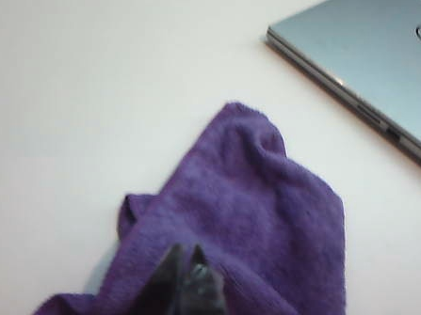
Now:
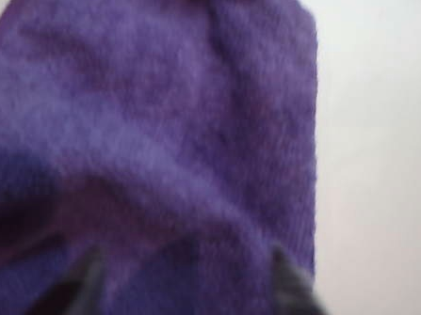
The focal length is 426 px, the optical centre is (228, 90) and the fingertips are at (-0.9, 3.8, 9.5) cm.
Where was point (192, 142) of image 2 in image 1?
[265, 273]
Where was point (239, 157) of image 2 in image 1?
[295, 284]
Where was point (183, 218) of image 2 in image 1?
[264, 309]
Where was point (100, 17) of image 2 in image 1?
[214, 190]
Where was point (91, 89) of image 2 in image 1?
[206, 233]
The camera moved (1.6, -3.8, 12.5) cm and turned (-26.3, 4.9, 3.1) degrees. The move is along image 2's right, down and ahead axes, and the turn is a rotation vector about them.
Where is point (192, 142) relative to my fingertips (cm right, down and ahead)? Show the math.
Same point in image 1: (265, 273)
Lens distortion: small
With the camera's turn undone = (265, 273) rotated by (26.3, -4.9, -3.1) degrees = (230, 66)
Parallax in y = 66 - 142 = -76 px
Pixels from centre = 66 - 90 = -24 px
Depth = (focal length * move down - pixels from centre * move ahead) / parallax = (426 * (-3.8) - (-24) * 12.5) / (-76) = (-1618.8 - (-300)) / (-76) = -1318.8 / (-76) = 17.4 cm
Right of the camera = (x - centre x) * depth / focal length = (192 - 228) * 17.4 / 426 = -1.5 cm
Down from the camera = (y - centre y) * depth / focal length = (142 - 90) * 17.4 / 426 = 2.1 cm
Offset = (right, down, depth) - fingertips = (-1.5, 2.1, 17.4) - (-0.9, 3.8, 9.5) = (-0.6, -1.7, 7.9) cm
Is that point where the fingertips would close? no
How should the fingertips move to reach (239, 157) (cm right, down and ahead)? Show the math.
Same point in image 1: (295, 284)
Lens distortion: small
With the camera's turn undone = (295, 284) rotated by (26.3, -4.9, -3.1) degrees = (258, 73)
Parallax in y = 73 - 157 = -84 px
Pixels from centre = 73 - 90 = -17 px
Depth = (focal length * move down - pixels from centre * move ahead) / parallax = (426 * (-3.8) - (-17) * 12.5) / (-84) = (-1618.8 - (-212.5)) / (-84) = -1406.3 / (-84) = 16.7 cm
Right of the camera = (x - centre x) * depth / focal length = (239 - 228) * 16.7 / 426 = 0.4 cm
Down from the camera = (y - centre y) * depth / focal length = (157 - 90) * 16.7 / 426 = 2.6 cm
Offset = (right, down, depth) - fingertips = (0.4, 2.6, 16.7) - (-0.9, 3.8, 9.5) = (1.3, -1.2, 7.2) cm
Is that point where the fingertips would close? no
